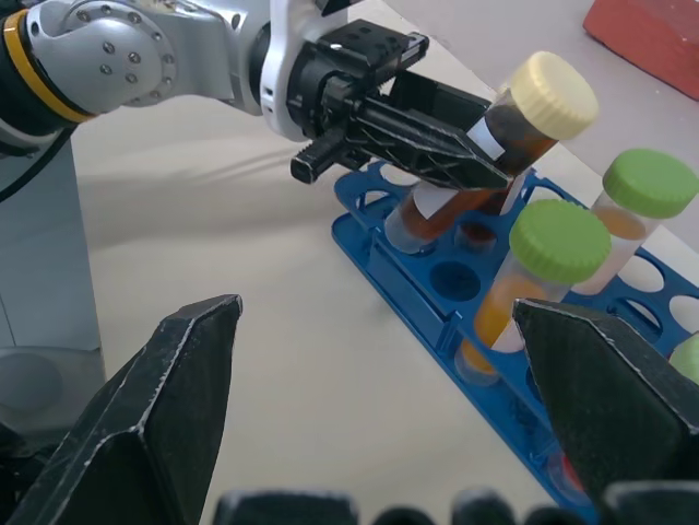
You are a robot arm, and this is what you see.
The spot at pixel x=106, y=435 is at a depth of 0.056 meters.
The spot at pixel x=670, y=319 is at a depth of 0.220 meters.
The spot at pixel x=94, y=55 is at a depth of 0.204 meters.
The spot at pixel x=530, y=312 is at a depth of 0.094 meters.
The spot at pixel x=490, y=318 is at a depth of 0.203 meters.
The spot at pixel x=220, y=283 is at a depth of 0.273 meters.
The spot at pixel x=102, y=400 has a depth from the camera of 0.061 meters.
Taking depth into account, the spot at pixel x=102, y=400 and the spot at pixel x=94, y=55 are 0.204 meters apart.
